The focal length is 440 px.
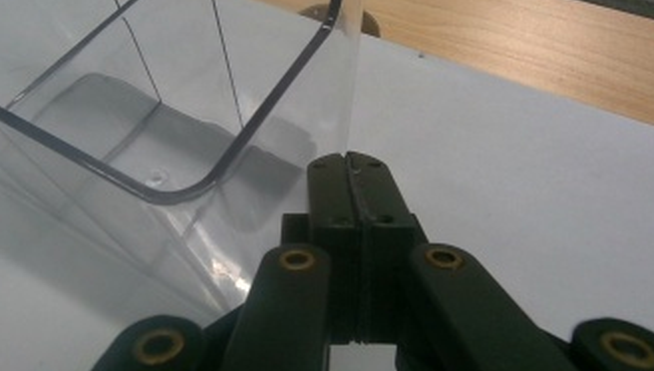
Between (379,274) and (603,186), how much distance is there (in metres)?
0.121

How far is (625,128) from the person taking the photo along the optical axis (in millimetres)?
171

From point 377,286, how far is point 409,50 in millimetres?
139

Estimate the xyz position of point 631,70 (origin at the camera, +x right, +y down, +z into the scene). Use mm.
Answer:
(145, -55, 212)

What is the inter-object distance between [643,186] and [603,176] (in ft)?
0.043

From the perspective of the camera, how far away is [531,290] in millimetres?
140

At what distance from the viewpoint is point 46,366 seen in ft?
0.412

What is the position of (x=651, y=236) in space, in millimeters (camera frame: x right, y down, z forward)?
(108, 17, 150)

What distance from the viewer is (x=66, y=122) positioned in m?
0.170

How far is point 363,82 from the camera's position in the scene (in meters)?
0.182

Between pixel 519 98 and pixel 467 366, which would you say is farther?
pixel 519 98

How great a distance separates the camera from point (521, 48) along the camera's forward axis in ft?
0.717

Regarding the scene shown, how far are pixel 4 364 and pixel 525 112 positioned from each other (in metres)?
0.199

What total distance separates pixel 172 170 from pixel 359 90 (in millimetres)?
82

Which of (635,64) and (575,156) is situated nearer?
(575,156)

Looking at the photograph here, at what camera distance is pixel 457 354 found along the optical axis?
0.057 meters

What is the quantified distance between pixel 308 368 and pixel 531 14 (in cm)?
23.9

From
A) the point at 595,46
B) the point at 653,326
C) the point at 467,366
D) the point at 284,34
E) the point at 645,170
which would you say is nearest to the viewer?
the point at 467,366

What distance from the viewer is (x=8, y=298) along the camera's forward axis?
0.135m

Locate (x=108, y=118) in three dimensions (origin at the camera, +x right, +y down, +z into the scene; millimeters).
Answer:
(-90, -27, 172)

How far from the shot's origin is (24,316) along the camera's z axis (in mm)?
132

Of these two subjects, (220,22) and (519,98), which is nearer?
(519,98)

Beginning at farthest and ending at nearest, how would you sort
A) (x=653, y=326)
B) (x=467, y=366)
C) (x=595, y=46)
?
(x=595, y=46) → (x=653, y=326) → (x=467, y=366)
